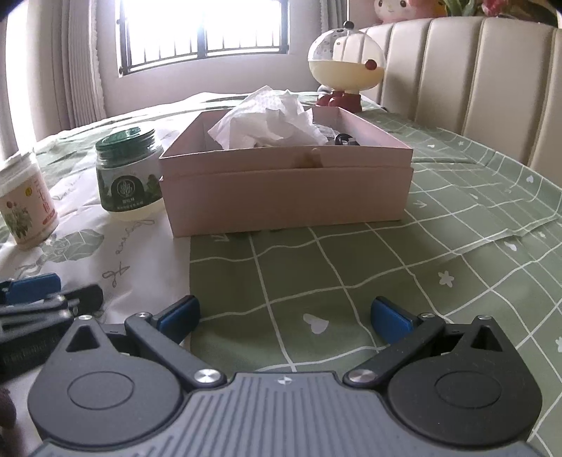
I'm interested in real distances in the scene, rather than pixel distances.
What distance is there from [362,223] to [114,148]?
9.07 inches

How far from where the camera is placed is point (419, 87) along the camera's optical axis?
0.542m

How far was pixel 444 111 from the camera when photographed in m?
0.478

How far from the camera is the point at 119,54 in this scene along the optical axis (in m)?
1.387

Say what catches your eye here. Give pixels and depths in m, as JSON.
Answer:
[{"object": "pink cardboard box", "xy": [286, 192], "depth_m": 0.194}]

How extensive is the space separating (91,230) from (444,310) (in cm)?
30.7

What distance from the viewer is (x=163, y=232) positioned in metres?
0.204

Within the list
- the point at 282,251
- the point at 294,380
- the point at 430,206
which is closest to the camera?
the point at 294,380

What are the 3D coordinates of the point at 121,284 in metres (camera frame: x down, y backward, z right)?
(0.033, -0.155, -0.116)

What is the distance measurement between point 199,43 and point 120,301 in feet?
7.198

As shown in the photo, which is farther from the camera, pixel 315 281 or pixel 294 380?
pixel 315 281

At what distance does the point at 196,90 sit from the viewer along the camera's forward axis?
1.737 metres

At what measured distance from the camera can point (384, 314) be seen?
11.5 cm

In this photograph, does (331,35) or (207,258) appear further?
(331,35)

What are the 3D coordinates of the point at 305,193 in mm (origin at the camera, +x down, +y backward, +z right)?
(-33, -197, 14)

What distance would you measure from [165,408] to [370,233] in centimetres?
18.9

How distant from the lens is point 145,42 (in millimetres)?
1428

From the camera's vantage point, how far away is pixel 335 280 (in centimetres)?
16.2
